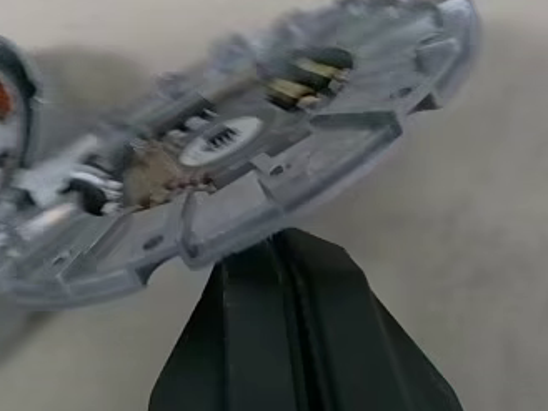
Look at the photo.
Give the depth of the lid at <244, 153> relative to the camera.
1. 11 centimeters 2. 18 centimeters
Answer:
1. 11 centimeters
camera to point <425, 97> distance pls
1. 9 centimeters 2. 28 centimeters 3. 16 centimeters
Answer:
1. 9 centimeters
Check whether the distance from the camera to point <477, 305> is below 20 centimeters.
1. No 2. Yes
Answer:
2. Yes
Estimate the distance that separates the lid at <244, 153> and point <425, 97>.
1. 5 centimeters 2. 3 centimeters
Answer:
2. 3 centimeters
